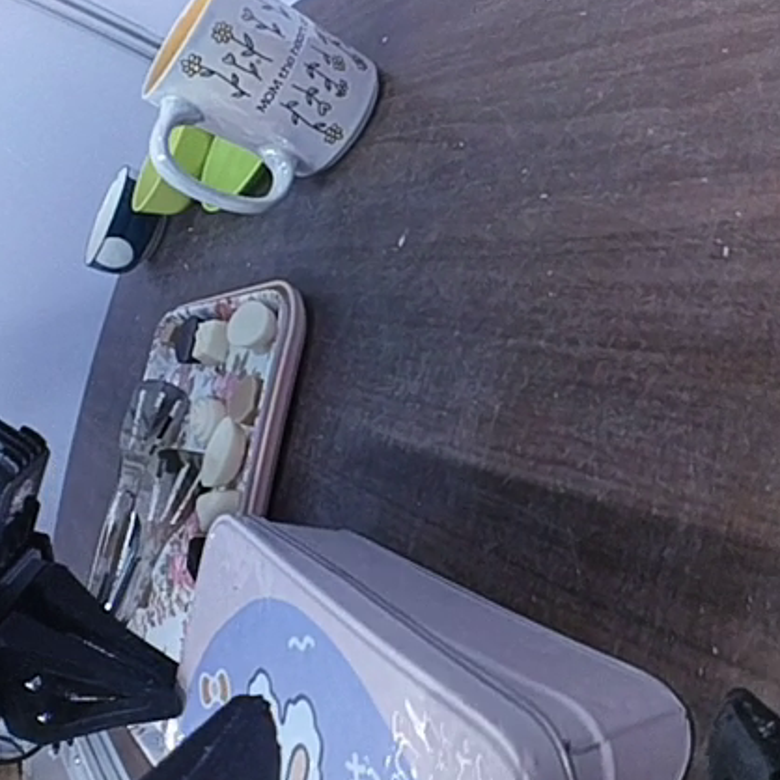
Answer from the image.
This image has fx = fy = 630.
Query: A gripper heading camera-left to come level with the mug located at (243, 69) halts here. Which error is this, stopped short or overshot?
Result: Stopped short.
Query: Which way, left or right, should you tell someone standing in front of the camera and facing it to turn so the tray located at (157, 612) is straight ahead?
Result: Right.
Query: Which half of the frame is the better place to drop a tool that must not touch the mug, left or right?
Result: Right.
